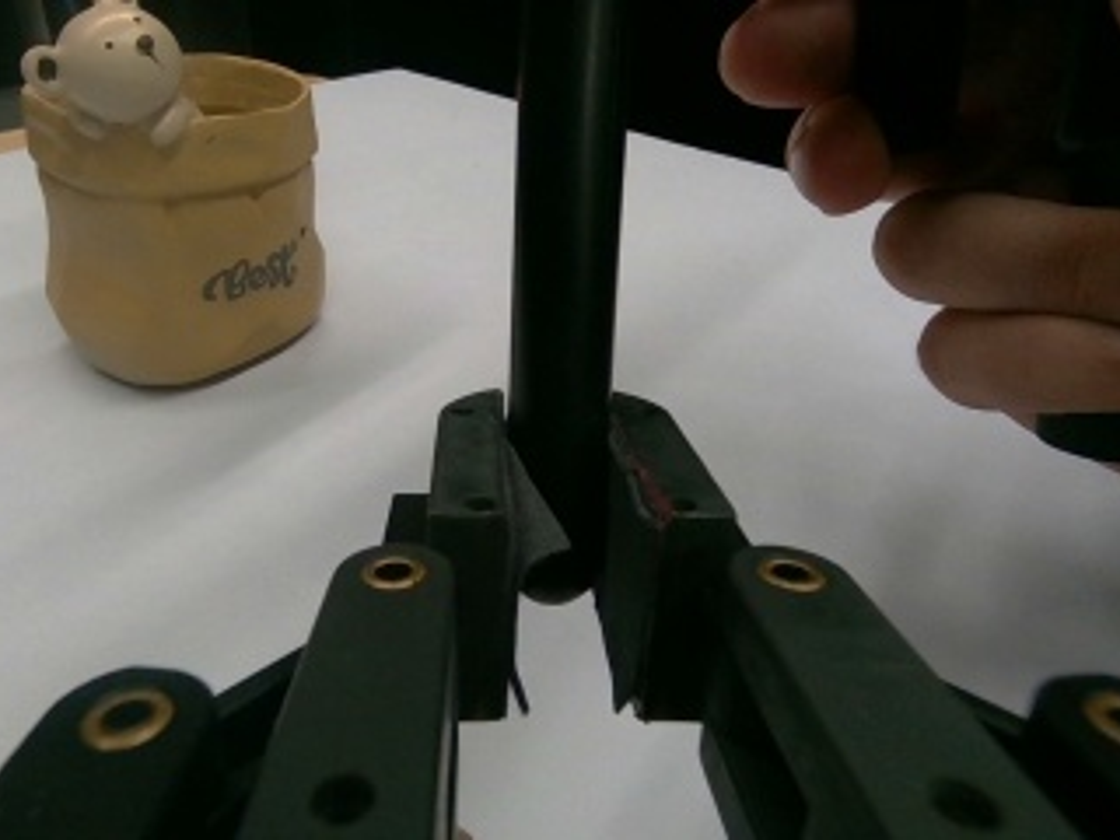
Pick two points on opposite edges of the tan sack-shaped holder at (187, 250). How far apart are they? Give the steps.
Actual size ≈ 7.4 cm
Edge pixels: (50, 239), (314, 203)
Apparent size = √((314 − 50)² + (239 − 203)²) = 266 px
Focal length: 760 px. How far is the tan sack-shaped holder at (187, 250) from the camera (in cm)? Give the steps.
Distance = focal length × actual size / apparent size = 760 × 7.4 / 266 = 21.1 cm
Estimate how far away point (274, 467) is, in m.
0.203
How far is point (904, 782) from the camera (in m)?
0.047
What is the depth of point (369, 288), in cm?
28.6
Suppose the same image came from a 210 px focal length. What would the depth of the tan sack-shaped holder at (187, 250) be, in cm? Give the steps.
Distance = focal length × actual size / apparent size = 210 × 7.4 / 266 = 5.8 cm
